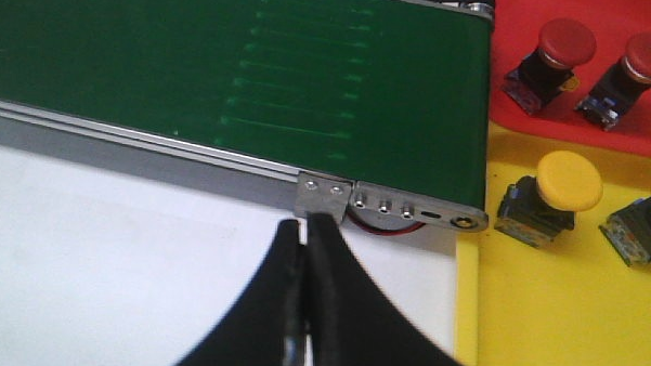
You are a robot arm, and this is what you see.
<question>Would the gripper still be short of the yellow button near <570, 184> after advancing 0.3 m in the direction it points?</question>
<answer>Nope</answer>
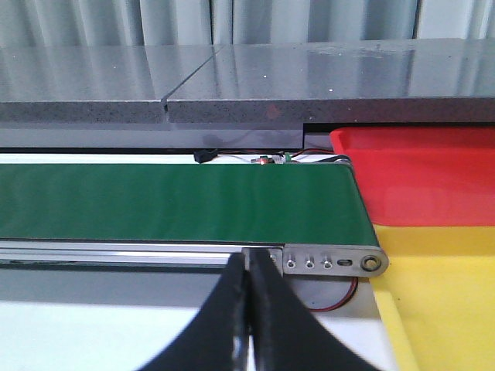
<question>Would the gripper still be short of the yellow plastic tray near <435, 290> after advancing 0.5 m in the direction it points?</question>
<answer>Nope</answer>
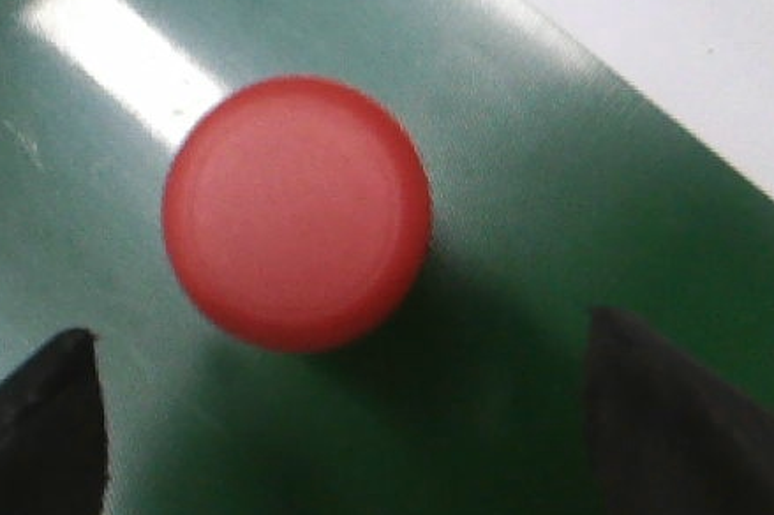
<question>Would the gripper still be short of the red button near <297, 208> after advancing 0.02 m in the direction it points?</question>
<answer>Nope</answer>
